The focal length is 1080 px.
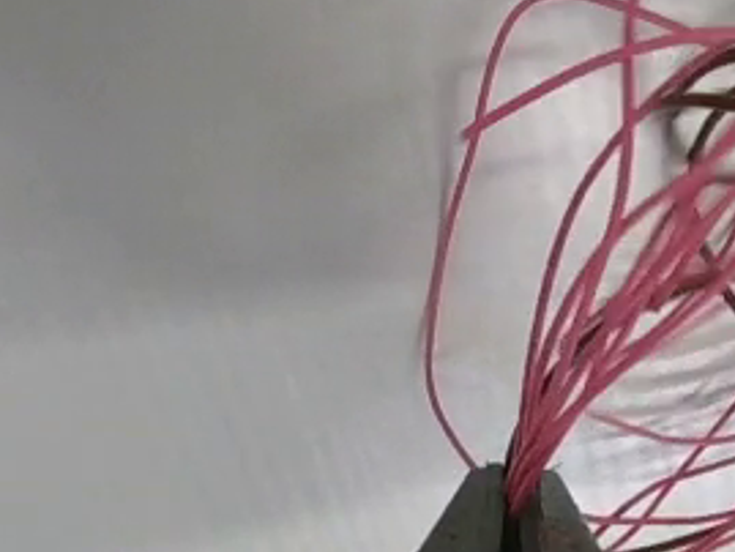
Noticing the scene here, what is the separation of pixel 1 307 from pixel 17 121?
3.2cm

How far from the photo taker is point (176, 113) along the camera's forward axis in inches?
6.59

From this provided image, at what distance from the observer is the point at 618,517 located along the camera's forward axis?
0.210 metres

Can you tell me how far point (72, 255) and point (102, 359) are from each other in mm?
20

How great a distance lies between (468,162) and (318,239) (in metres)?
0.027

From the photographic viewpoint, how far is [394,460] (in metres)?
0.201

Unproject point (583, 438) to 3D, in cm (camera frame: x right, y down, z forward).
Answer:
(4.0, 3.1, 20.1)

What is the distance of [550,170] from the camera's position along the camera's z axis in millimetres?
173

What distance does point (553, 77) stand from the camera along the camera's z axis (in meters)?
0.166

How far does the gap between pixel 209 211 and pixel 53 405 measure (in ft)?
0.154

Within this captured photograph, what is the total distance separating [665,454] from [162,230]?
0.102 m

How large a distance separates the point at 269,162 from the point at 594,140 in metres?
0.051

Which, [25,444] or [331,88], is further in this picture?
[25,444]

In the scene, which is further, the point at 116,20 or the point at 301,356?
the point at 301,356

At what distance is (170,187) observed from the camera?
0.173 m

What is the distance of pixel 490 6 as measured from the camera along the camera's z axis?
0.161 m

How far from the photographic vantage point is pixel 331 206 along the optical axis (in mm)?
175

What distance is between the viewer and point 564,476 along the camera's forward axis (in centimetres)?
20.4

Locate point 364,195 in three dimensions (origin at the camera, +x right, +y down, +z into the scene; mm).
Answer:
(-1, -13, 174)

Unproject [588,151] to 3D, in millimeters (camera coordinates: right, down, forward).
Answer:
(34, -20, 172)
